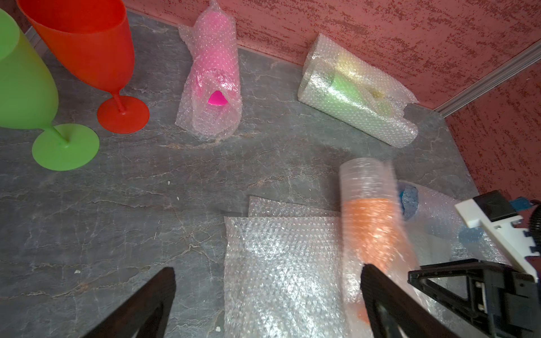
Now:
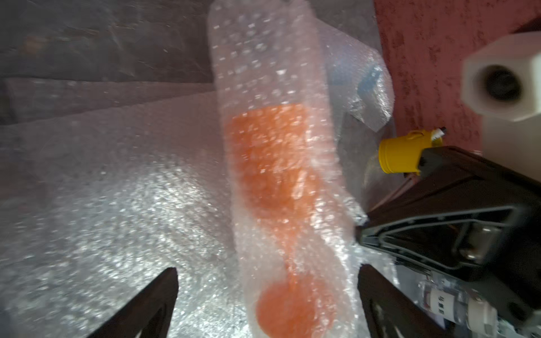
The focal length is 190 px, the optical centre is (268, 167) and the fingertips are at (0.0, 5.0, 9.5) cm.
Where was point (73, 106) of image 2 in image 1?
[266, 212]
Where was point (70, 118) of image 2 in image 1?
[265, 218]
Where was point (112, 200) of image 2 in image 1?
[270, 272]
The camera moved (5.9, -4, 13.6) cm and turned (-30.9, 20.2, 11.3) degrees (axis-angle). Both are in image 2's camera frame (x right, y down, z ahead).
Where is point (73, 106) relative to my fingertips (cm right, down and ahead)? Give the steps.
In image 1: (266, 212)
Lens distortion: small
Without the rotation = (266, 212) rotated by (30.9, -20.2, -11.3) degrees = (193, 113)
Parallax in x = 193 - 73 = 120 px
Pixels from centre = 193 - 268 = -75 px
Depth = (focal length · move right - pixels from centre · move ahead) / parallax = (190 · 5.9 - (-75) · 13.6) / 120 = (1121 - (-1020)) / 120 = 2141 / 120 = 17.8 cm
Right of the camera ≈ -18.3 cm
Down from the camera ≈ -5.4 cm
Offset = (right, down, depth) - fingertips = (-18.3, -5.4, 17.8) - (0.0, 5.0, 9.5) = (-18.3, -10.4, 8.3) cm
Would closing now pinch that exact spot? no
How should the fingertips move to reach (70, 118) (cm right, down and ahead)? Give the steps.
In image 1: (265, 218)
Lens distortion: small
Without the rotation = (265, 218) rotated by (30.9, -20.2, -11.3) degrees = (194, 119)
Parallax in x = 194 - 70 = 124 px
Pixels from centre = 194 - 268 = -74 px
Depth = (focal length · move right - pixels from centre · move ahead) / parallax = (190 · 5.9 - (-74) · 13.6) / 124 = (1121 - (-1006.4)) / 124 = 2127.4 / 124 = 17.2 cm
Right of the camera ≈ -18.0 cm
Down from the camera ≈ -4.2 cm
Offset = (right, down, depth) - fingertips = (-18.0, -4.2, 17.2) - (0.0, 5.0, 9.5) = (-18.0, -9.2, 7.7) cm
Would closing now pinch that exact spot? no
